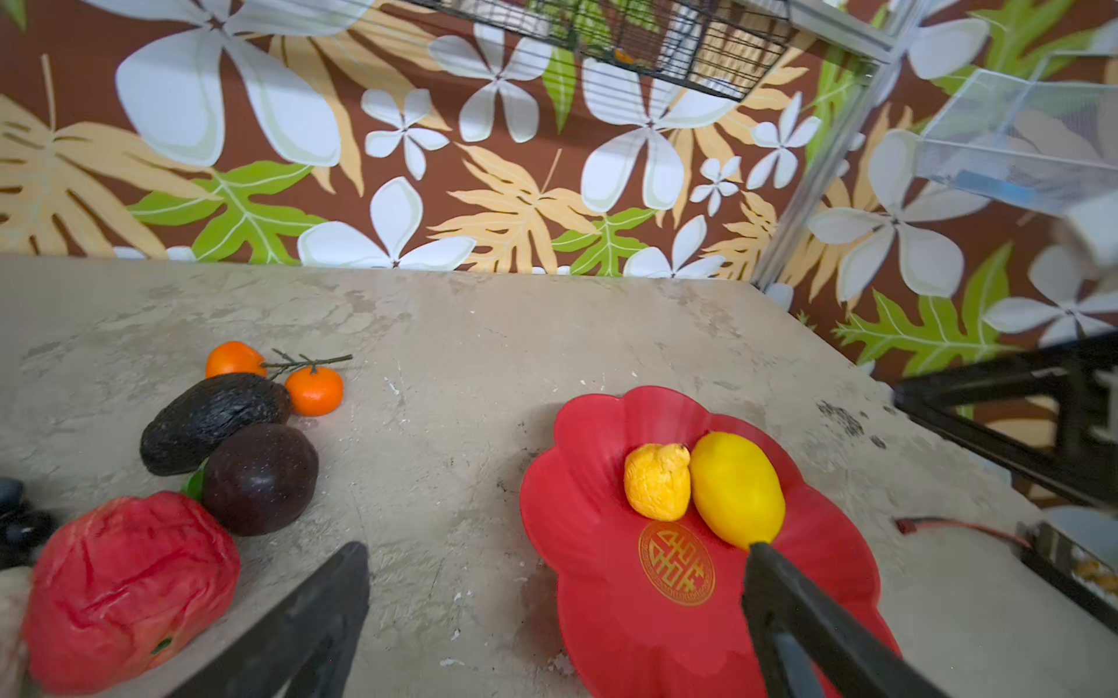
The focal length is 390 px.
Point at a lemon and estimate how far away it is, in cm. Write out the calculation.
Position in the image: (739, 498)
Edge pixels: (695, 500), (776, 477)
Apparent size = sqrt((776 - 695)^2 + (500 - 477)^2) = 84 px
Real size ≈ 6.3 cm
Distance = focal length * real size / apparent size = 390 * 6.3 / 84 = 29.2 cm
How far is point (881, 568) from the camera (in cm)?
33.9
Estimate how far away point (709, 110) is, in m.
0.596
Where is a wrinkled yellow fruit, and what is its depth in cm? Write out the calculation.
Position in the image: (658, 478)
Edge pixels: (624, 482), (690, 482)
Apparent size = 690 - 624 = 66 px
Real size ≈ 5.0 cm
Distance = focal length * real size / apparent size = 390 * 5.0 / 66 = 29.5 cm
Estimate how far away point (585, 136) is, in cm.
55.6
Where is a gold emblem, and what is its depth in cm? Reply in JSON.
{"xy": [677, 563], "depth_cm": 29.6}
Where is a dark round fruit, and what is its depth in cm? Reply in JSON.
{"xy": [262, 469], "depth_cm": 22.6}
